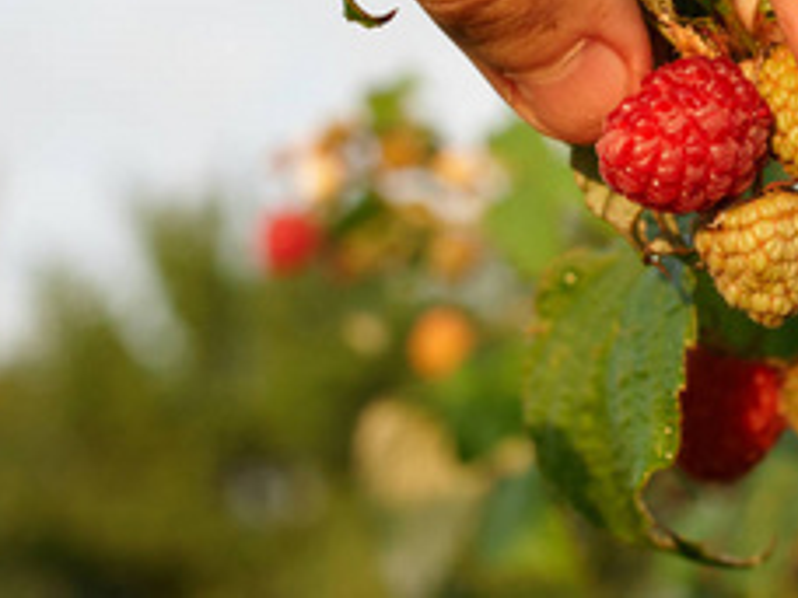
Of the unripe green raspberry seen at (x=768, y=253) and the spot at (x=726, y=351), which sits deeper in the scene?
Answer:
spot at (x=726, y=351)
Estimate the distance from the camera to the spot at (x=705, y=75). I need it in cm.
Answer:
27.9
In terms of depth, which comes first from the camera: the spot at (x=547, y=372) or the raspberry seen at (x=687, y=138)?
Answer:
raspberry seen at (x=687, y=138)
The spot at (x=603, y=379) — depth? I need it in cm.
Answer:
33.0
